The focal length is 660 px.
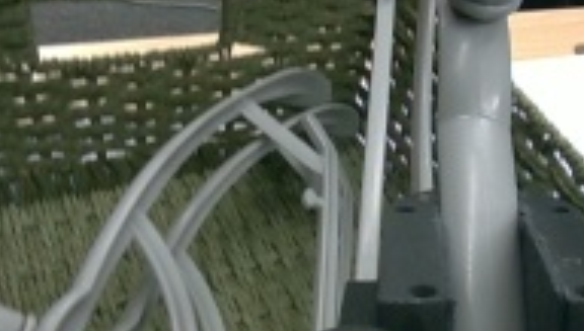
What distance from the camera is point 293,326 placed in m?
0.306

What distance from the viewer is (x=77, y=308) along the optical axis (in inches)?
8.11

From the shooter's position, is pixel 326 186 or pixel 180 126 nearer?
pixel 326 186

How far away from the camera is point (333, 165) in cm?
33.6

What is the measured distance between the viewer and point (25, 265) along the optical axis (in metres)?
0.310

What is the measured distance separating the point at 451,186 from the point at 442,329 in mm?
36

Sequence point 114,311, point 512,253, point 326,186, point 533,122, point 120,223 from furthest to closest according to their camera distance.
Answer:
point 326,186
point 114,311
point 533,122
point 120,223
point 512,253

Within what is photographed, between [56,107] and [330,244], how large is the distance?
0.137 meters

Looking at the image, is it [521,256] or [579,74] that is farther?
[579,74]

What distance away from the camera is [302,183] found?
1.224 ft

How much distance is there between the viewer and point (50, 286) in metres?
0.304

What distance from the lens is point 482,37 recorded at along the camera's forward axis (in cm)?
12.0

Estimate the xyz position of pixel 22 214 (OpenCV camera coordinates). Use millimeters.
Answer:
(-120, 23, 329)

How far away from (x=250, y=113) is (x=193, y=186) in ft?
0.189

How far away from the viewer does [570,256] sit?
0.082 m

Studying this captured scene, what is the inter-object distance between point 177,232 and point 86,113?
0.095m

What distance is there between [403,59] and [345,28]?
37 mm

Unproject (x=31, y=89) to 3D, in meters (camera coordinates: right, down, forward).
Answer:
(-0.109, -0.032, 0.312)

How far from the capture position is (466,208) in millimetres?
102

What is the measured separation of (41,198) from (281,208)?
11.2 centimetres

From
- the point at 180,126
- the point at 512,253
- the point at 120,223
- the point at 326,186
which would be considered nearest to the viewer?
the point at 512,253

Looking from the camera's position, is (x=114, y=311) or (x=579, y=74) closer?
(x=114, y=311)

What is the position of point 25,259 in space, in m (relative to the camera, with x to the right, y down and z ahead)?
(-0.113, 0.042, 0.313)
